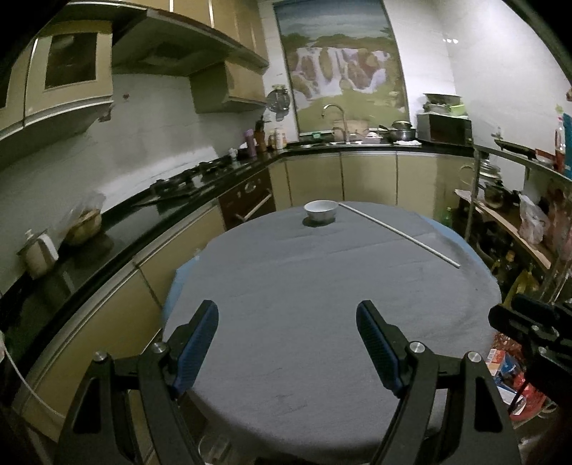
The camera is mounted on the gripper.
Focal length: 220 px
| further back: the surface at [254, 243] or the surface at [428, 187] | the surface at [428, 187] |
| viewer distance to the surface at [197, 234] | 2.3 feet |
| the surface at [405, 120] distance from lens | 5.3 feet |
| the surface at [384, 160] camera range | 4.6 feet |
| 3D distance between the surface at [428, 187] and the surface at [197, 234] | 5.3 feet |
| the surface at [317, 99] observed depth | 5.9 feet |
